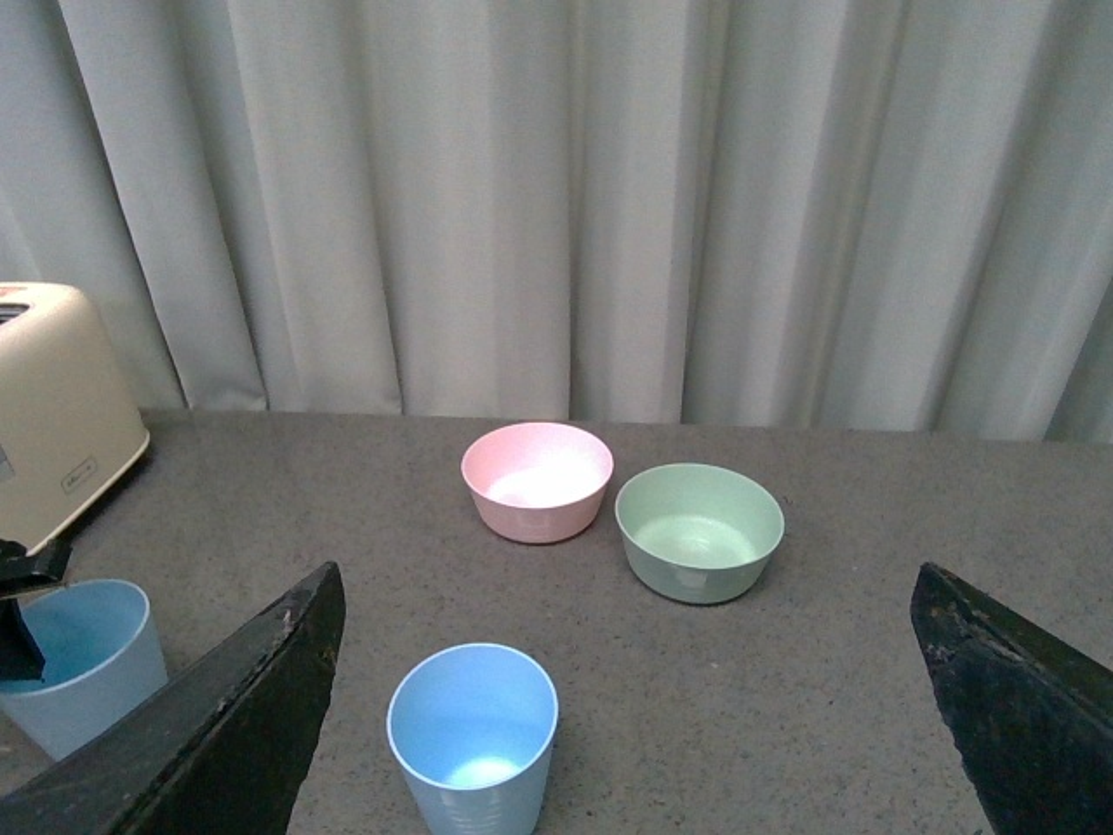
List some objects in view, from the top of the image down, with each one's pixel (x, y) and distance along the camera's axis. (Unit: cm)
1. cream toaster: [72, 425]; 54.2 cm
2. pink bowl: [529, 482]; 60.2 cm
3. green bowl: [693, 533]; 54.2 cm

